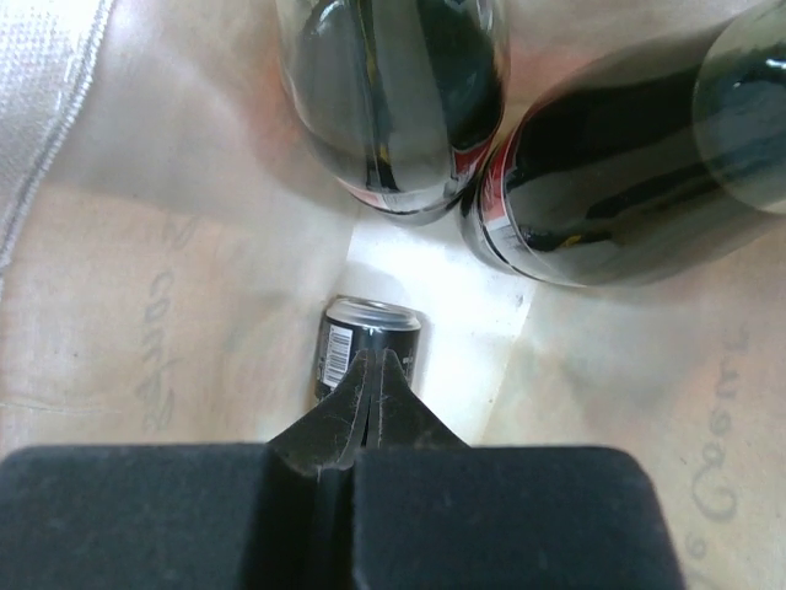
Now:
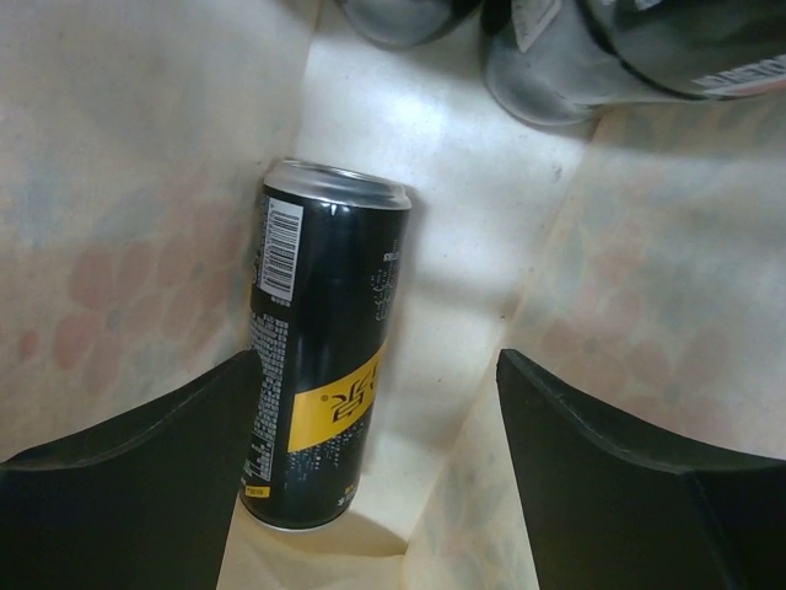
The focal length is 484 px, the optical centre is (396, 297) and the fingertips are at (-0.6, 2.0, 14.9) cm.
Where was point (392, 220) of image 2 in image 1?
[408, 336]
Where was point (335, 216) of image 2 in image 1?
[372, 336]
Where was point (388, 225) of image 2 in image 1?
[406, 340]
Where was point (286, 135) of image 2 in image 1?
[338, 282]
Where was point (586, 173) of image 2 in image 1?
[536, 300]
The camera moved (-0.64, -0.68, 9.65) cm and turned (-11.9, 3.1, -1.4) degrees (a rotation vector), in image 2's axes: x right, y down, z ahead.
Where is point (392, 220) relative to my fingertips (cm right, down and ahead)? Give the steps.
Same point in image 1: (408, 336)
Lens distortion: small
Corrected for the turn = (408, 336) rotated by (11.9, -3.1, 1.4) degrees = (382, 235)
Shift in y = 235 - 220 = 15 px
Pixels from centre = 235 - 297 = -62 px
Depth = (focal length * move down - pixels from centre * move ahead) / shift = (484 * (-0.68) - (-62) * 9.65) / 15 = (-329.12 - (-598.3)) / 15 = 269.18 / 15 = 17.9 cm
Right of the camera = (x - centre x) * depth / focal length = (392 - 396) * 17.9 / 484 = -0.1 cm
Down from the camera = (y - centre y) * depth / focal length = (220 - 297) * 17.9 / 484 = -2.8 cm
Offset = (right, down, depth) - fingertips = (-0.1, -2.8, 17.9) - (-0.6, 2.0, 14.9) = (0.5, -4.8, 3.0) cm
Between the fingers? no
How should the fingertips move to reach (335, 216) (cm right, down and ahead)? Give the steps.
Same point in image 1: (372, 336)
Lens distortion: small
Corrected for the turn = (372, 336) rotated by (11.9, -3.1, 1.4) degrees = (346, 234)
Shift in y = 234 - 216 = 18 px
Pixels from centre = 234 - 297 = -63 px
Depth = (focal length * move down - pixels from centre * move ahead) / shift = (484 * (-0.68) - (-63) * 9.65) / 18 = (-329.12 - (-607.95)) / 18 = 278.83 / 18 = 15.5 cm
Right of the camera = (x - centre x) * depth / focal length = (335 - 396) * 15.5 / 484 = -2.0 cm
Down from the camera = (y - centre y) * depth / focal length = (216 - 297) * 15.5 / 484 = -2.6 cm
Offset = (right, down, depth) - fingertips = (-2.0, -2.6, 15.5) - (-0.6, 2.0, 14.9) = (-1.4, -4.6, 0.6) cm
Between the fingers? no
